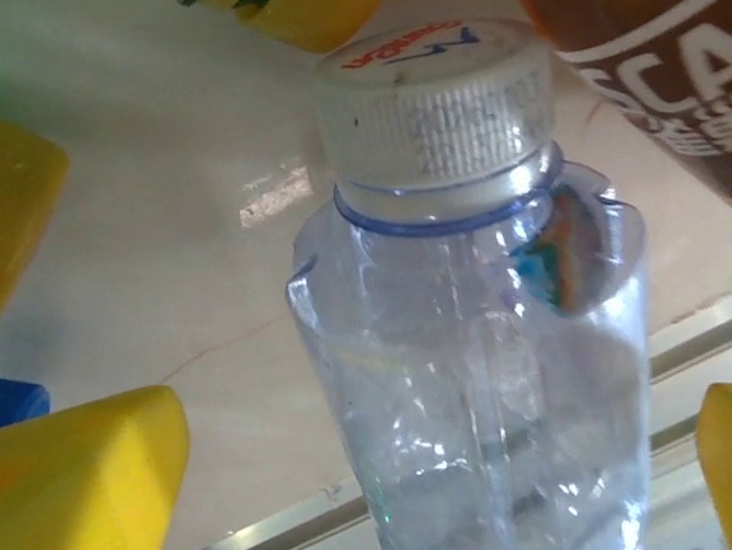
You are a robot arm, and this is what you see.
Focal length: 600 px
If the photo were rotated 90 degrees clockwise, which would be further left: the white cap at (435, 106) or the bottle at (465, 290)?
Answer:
the bottle
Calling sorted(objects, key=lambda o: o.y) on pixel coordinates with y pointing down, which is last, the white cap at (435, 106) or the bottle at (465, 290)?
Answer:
the bottle
